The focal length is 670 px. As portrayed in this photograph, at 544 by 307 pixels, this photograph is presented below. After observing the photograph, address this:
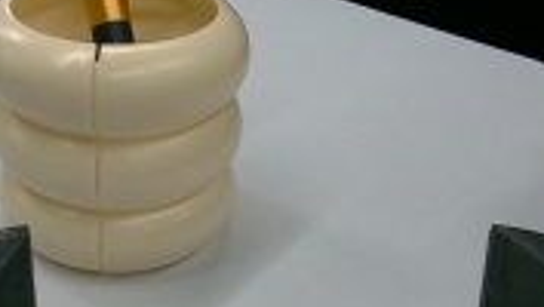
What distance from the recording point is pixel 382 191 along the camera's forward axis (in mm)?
350

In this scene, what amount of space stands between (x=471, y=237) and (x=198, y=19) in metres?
0.164

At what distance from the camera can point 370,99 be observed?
1.440 ft

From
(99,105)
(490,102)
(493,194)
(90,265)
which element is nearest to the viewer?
(99,105)

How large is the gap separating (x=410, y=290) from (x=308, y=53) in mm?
240

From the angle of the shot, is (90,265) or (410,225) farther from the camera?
(410,225)

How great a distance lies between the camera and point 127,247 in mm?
257

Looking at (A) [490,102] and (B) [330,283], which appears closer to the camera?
(B) [330,283]

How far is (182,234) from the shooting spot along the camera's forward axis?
0.885 feet

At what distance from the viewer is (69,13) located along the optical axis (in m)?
0.281

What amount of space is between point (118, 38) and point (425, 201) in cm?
17.6

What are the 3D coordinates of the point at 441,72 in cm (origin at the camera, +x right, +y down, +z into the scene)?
(11.6, -5.5, 48.8)

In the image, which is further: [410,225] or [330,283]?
[410,225]

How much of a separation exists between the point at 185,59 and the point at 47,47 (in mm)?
47

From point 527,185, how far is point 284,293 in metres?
0.167

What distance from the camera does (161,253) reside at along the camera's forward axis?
0.265 metres

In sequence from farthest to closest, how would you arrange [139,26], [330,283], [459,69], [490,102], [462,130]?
[459,69] > [490,102] > [462,130] > [139,26] > [330,283]

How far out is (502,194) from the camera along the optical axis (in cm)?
36.2

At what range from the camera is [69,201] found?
0.247 metres

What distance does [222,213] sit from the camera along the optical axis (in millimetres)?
290

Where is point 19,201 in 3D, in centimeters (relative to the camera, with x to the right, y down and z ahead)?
(-10.3, 1.9, 26.2)

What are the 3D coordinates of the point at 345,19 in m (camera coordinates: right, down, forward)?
(0.057, -0.105, 0.555)

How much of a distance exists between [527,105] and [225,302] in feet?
0.910
